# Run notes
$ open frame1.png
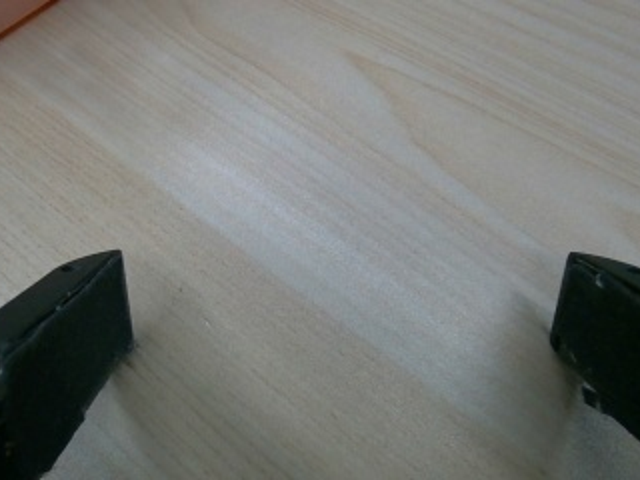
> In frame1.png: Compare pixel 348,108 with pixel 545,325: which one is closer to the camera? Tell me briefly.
Pixel 545,325 is closer.
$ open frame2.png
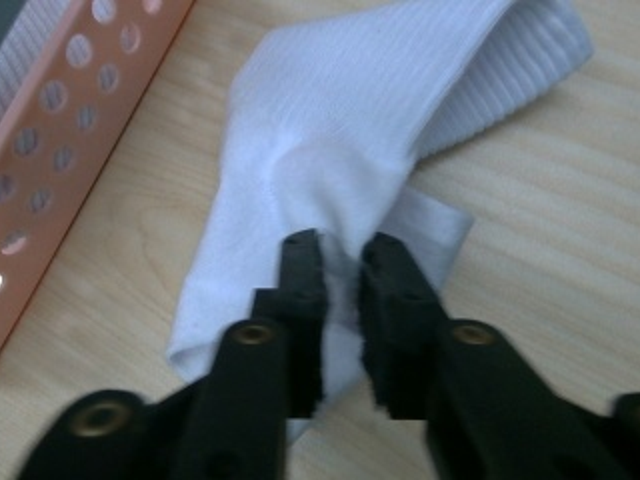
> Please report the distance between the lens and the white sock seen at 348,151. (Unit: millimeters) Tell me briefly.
Depth: 111mm.
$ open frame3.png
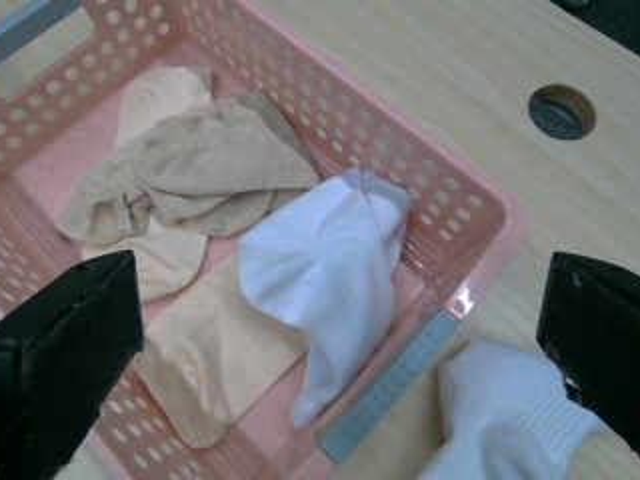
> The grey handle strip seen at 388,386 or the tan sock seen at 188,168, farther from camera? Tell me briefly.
Looks like the tan sock.
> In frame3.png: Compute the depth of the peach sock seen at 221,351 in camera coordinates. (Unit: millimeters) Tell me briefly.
About 259mm.
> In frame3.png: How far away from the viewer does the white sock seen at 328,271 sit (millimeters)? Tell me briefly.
243mm from the camera.
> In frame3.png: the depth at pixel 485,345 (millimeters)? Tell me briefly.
Its depth is about 255mm.
